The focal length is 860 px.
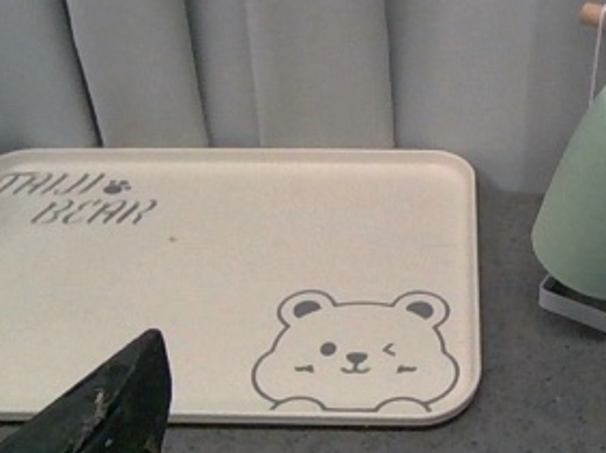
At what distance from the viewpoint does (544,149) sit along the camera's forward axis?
60.3cm

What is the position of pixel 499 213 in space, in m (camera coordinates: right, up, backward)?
(0.142, 0.009, -0.607)

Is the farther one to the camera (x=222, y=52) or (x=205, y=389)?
(x=222, y=52)

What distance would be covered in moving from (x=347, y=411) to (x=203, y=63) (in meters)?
0.307

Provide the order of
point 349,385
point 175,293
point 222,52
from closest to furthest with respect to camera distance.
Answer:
point 349,385 → point 175,293 → point 222,52

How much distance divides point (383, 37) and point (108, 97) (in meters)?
0.210

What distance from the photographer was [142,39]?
0.621 m

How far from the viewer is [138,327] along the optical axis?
0.542m

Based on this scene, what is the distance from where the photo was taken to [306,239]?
59.7cm

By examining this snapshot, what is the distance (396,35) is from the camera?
61.1 cm

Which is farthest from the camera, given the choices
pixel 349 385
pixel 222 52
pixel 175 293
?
pixel 222 52

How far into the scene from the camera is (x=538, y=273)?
0.547 metres

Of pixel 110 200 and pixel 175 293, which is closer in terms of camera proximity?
pixel 175 293

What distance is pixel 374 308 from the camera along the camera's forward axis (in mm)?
532

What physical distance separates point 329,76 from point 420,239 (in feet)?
0.457

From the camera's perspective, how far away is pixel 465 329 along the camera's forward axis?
50.6 centimetres

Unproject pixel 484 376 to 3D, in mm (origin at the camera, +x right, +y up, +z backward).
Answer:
(102, -84, -478)

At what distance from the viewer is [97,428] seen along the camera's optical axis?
87mm

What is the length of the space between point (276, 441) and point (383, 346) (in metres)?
0.085

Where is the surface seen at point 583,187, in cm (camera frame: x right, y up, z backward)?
(14.2, 1.9, -42.1)

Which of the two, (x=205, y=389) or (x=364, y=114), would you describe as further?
(x=364, y=114)

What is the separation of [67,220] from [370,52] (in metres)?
0.247

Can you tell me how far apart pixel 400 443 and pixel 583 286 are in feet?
0.414
